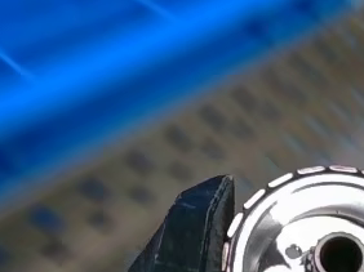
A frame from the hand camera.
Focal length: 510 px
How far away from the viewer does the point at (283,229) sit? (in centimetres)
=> 8.3 centimetres.
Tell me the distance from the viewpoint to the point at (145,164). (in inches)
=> 6.8 inches.
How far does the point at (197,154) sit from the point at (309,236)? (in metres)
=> 0.106 metres.
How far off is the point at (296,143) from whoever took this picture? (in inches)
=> 8.0 inches.
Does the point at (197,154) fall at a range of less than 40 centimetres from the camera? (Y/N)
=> Y.
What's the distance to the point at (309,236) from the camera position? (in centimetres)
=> 8.1 centimetres.
